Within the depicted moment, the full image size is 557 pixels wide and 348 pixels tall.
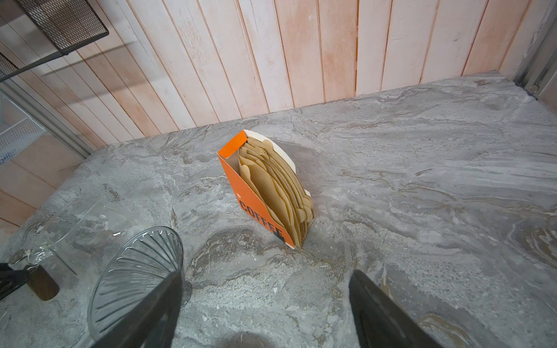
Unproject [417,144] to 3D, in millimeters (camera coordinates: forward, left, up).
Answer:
(310, -244, 40)

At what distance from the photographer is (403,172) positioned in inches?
11.31

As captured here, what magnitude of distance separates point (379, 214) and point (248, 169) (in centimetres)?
18.5

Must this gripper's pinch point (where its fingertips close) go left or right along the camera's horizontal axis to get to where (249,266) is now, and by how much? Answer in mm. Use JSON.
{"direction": "left", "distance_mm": 21}

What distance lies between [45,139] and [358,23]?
3.122ft

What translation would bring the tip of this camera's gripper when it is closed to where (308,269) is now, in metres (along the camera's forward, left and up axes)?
(0.149, -0.055, -0.066)

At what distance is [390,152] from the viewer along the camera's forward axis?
0.32 metres

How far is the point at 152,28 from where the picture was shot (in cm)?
41.7

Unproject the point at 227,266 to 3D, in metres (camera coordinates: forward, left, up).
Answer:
(0.278, 0.054, -0.128)

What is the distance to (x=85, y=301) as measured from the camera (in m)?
0.32

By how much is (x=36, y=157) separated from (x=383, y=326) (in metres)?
0.95

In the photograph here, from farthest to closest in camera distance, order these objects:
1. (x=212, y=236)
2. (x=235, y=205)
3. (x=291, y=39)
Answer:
(x=291, y=39) → (x=235, y=205) → (x=212, y=236)

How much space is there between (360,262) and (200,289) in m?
0.21

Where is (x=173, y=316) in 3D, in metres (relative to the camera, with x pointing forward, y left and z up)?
(0.073, 0.034, -0.051)

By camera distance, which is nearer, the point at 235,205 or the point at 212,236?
the point at 212,236

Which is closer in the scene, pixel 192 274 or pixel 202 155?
pixel 192 274

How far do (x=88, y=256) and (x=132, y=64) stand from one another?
1.361 feet

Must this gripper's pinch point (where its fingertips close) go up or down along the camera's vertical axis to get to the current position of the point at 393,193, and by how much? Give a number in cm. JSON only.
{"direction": "up", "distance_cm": 2.1}

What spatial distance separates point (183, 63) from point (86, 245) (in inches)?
16.58

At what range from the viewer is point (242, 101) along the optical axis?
1.630ft

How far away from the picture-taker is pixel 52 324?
12.02 inches

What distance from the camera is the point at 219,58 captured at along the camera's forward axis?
1.424 ft

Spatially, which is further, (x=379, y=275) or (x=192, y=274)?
(x=192, y=274)

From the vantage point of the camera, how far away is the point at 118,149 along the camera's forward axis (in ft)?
2.12

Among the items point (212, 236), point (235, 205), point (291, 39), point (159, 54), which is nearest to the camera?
point (212, 236)

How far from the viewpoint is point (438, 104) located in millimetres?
349

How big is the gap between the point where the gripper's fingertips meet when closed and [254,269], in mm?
185
